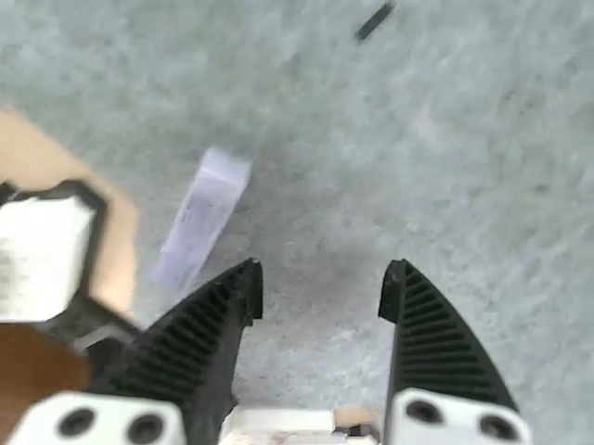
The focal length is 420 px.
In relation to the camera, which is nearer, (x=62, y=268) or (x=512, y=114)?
(x=512, y=114)

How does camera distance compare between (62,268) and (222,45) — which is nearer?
(222,45)

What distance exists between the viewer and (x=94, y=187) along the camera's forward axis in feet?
0.499

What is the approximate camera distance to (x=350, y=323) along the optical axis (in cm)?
19.4

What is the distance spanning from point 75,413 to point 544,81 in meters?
0.141

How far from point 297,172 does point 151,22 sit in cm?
6.2

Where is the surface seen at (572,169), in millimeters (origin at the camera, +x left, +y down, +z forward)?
(-92, -16, 139)

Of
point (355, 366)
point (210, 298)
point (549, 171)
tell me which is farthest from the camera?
point (355, 366)

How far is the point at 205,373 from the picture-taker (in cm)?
8.9

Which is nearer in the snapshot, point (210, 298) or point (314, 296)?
point (210, 298)

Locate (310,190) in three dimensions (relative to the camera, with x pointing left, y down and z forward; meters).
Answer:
(-0.006, -0.010, 0.148)

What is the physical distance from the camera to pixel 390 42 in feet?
0.381

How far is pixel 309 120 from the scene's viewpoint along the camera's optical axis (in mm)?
131

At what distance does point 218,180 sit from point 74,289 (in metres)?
0.086

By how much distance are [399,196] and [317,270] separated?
0.047 meters

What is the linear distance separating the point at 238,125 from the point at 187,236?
0.053 m

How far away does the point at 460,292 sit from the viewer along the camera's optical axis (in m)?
0.179

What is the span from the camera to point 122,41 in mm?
119

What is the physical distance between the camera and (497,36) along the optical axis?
4.50 inches

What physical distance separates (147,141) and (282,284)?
8.0cm

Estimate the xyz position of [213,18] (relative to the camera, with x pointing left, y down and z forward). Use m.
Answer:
(0.021, -0.054, 0.114)

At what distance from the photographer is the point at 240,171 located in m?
0.143

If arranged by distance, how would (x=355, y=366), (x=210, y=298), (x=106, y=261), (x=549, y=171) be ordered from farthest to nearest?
(x=355, y=366) → (x=106, y=261) → (x=549, y=171) → (x=210, y=298)
